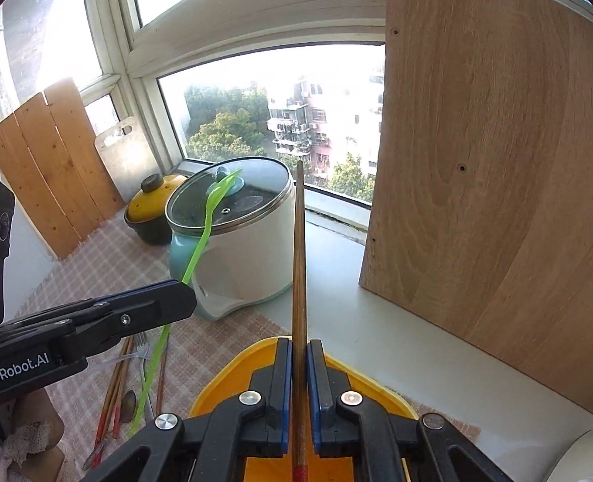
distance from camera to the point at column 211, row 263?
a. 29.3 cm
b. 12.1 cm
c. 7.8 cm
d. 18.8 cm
a. 29.3 cm
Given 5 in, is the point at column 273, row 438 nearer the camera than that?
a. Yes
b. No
a. Yes
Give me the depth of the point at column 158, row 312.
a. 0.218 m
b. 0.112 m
b. 0.112 m
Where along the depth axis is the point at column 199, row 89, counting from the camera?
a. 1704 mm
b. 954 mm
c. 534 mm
c. 534 mm
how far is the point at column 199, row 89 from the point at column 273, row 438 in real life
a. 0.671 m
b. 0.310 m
a. 0.671 m
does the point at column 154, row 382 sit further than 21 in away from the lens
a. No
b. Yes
a. No
